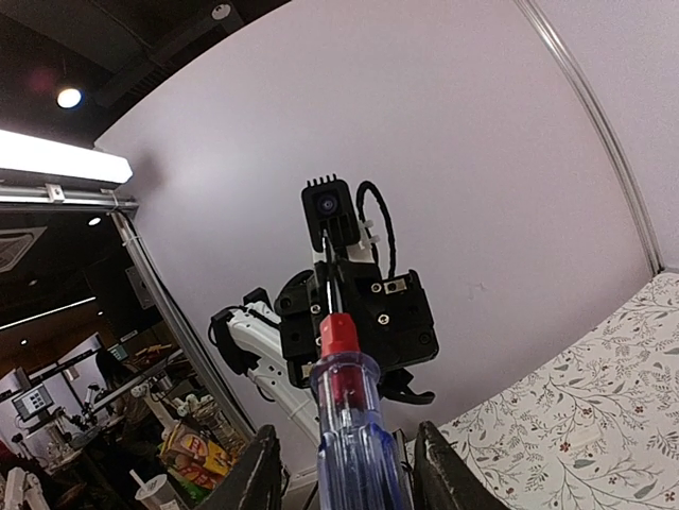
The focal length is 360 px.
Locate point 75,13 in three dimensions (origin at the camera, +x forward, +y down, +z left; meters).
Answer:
(1.358, -1.366, 1.512)

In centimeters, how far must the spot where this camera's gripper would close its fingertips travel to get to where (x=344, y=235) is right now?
17.6

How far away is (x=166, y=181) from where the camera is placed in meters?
0.695

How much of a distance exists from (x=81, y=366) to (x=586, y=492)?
13.876 ft

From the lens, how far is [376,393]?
0.346 ft

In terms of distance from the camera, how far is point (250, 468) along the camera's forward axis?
7.7cm

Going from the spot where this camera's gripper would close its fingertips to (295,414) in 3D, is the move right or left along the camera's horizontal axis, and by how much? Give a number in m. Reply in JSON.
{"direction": "left", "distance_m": 0.068}

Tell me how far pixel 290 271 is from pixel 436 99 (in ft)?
1.464

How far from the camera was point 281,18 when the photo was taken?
654 millimetres

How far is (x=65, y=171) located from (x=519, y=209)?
0.826m

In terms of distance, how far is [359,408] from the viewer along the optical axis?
9.6 cm

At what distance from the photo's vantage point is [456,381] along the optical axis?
705 mm

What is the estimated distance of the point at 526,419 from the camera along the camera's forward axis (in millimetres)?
525

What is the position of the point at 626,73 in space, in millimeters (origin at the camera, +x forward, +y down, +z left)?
(487, -345, -550)

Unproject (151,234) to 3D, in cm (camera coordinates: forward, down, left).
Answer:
(70.7, -4.1, 40.8)

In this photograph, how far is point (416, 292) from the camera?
9.38 inches

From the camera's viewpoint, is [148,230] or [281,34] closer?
[281,34]

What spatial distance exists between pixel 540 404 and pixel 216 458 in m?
0.667

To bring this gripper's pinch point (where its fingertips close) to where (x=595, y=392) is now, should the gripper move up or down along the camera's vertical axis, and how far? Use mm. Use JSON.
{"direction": "down", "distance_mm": 178}

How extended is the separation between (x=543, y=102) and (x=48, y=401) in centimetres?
387.7

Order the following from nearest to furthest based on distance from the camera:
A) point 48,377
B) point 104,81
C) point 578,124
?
point 578,124 < point 104,81 < point 48,377

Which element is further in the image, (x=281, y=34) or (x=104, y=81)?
(x=104, y=81)

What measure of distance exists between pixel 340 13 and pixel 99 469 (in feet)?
12.372

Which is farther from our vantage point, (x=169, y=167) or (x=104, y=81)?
(x=104, y=81)

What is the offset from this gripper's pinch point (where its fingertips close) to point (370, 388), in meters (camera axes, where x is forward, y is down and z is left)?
(0.012, -0.011, -0.008)

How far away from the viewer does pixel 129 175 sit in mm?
634

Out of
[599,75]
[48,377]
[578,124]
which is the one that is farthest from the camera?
[48,377]
